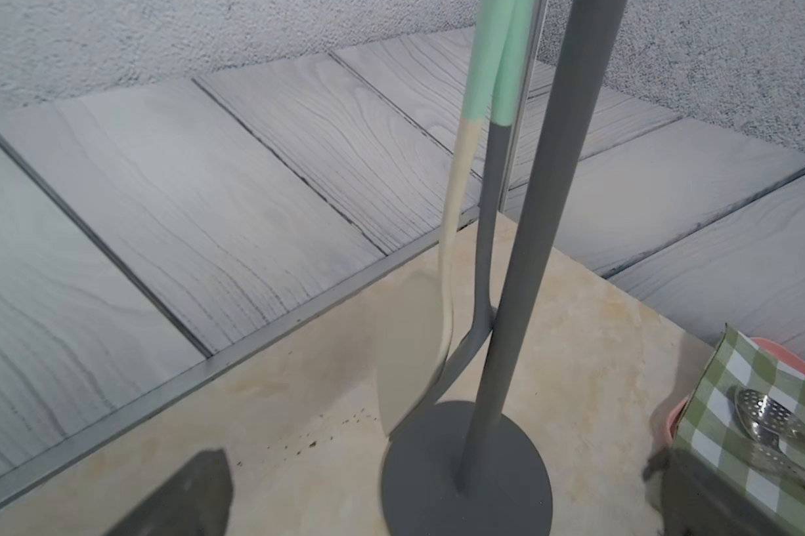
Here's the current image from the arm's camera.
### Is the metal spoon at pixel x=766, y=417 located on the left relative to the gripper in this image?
nope

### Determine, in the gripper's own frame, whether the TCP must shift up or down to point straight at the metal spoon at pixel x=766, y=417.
down

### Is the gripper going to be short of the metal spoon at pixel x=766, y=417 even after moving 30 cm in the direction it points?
nope

